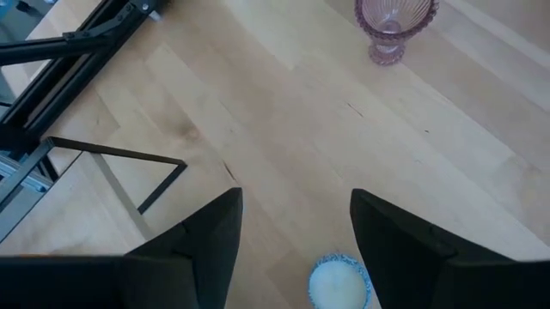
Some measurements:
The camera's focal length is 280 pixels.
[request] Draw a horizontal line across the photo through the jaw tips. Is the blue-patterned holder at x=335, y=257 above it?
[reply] No.
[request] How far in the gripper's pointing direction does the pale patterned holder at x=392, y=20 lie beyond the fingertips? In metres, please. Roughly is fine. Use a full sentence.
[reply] The along-axis distance from the fingertips to the pale patterned holder at x=392, y=20 works out to 0.21 metres.
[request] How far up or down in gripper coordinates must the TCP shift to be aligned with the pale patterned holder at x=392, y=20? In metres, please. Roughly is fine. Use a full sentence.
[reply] The gripper's vertical error to the pale patterned holder at x=392, y=20, expressed in its own frame, is 0.08 metres up.
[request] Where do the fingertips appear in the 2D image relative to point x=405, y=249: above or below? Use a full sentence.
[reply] The fingertips appear above point x=405, y=249 in the 2D image.
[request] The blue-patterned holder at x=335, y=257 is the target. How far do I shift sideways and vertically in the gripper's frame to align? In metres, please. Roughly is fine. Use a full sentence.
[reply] The sideways and vertical offset from the gripper's axis to the blue-patterned holder at x=335, y=257 is 0.05 metres right and 0.14 metres down.
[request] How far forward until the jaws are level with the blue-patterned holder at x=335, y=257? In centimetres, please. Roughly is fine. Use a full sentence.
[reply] To be level with the blue-patterned holder at x=335, y=257, the gripper must still advance 13 centimetres.
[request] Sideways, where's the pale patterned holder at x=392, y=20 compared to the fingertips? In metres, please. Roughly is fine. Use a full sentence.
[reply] Compared with the fingertips, the pale patterned holder at x=392, y=20 sits off to the side by 0.11 metres right.
